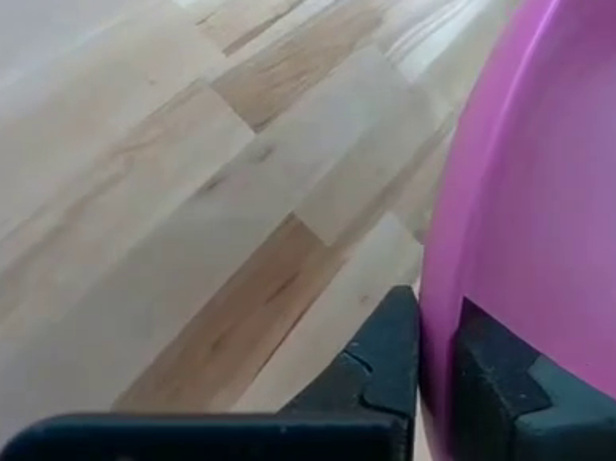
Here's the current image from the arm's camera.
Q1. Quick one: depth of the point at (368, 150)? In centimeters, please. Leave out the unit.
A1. 33.2

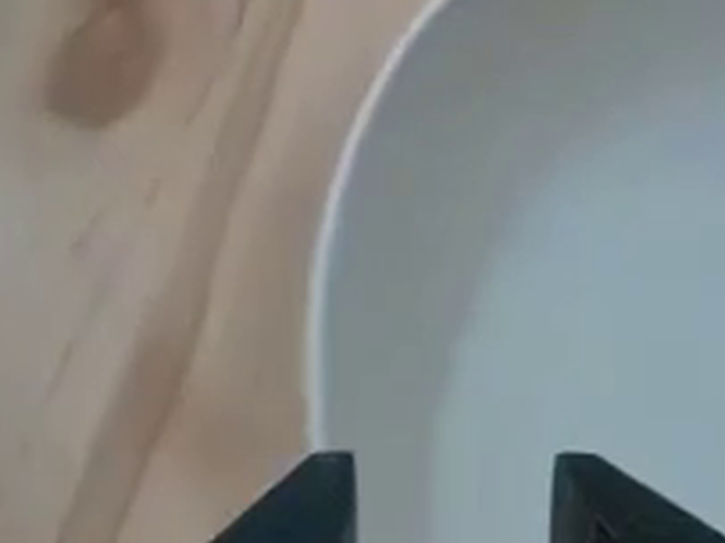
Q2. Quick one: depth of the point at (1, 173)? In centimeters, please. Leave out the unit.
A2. 19.4

